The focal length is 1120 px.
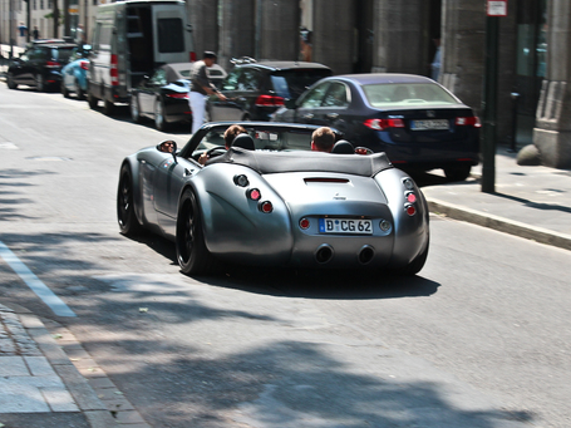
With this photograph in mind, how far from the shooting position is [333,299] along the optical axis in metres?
8.16

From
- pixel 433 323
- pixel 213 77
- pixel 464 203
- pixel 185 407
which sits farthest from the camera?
pixel 213 77

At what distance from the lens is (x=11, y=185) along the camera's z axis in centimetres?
1483

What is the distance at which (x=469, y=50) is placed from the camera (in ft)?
69.2

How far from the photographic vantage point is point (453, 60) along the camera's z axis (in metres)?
21.2

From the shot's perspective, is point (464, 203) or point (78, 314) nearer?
point (78, 314)

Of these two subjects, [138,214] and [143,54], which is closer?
[138,214]

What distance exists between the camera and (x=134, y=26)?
92.2 feet

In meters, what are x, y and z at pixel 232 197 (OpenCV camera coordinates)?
(-0.39, -0.12, 8.28)

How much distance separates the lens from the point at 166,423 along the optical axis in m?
5.20

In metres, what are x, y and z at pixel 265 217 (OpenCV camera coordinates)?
(-0.15, 0.03, 8.12)

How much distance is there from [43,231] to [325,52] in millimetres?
20211

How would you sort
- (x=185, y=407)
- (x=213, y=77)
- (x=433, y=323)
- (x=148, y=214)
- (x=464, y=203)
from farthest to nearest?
1. (x=213, y=77)
2. (x=464, y=203)
3. (x=148, y=214)
4. (x=433, y=323)
5. (x=185, y=407)

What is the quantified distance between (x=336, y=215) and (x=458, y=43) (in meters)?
13.6

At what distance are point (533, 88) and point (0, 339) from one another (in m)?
22.1

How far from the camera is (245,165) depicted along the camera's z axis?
8.65 metres

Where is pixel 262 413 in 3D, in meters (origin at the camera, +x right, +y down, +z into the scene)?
(-0.11, 0.95, 5.36)

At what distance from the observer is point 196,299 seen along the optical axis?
7987 mm

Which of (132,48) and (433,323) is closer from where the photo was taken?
(433,323)

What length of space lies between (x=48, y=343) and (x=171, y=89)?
60.4ft

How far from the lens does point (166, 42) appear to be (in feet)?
92.7

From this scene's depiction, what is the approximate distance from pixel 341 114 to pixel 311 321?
854 centimetres

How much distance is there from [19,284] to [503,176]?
9609 mm
